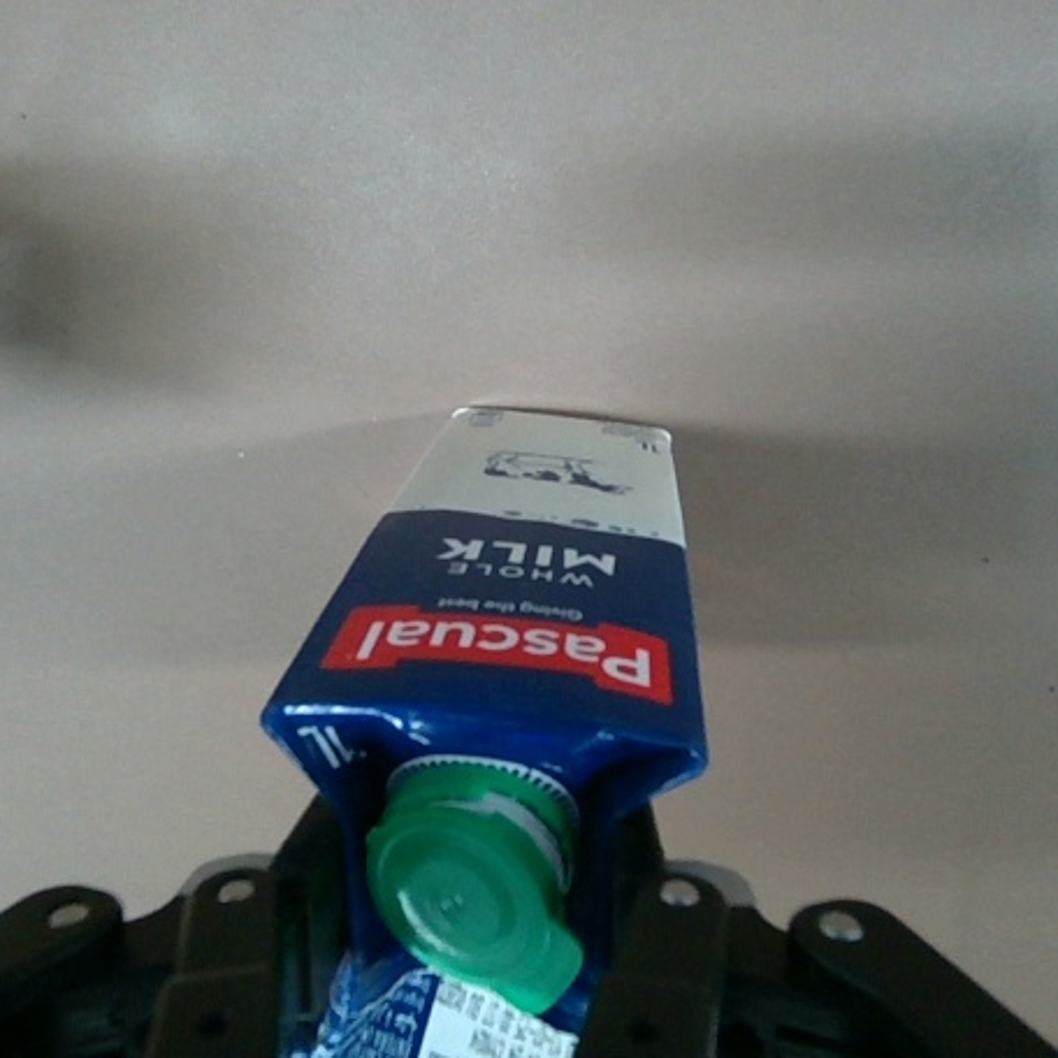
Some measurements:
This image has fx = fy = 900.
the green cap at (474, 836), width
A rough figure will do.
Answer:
3 cm.
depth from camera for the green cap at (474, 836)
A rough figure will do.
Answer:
13 cm.
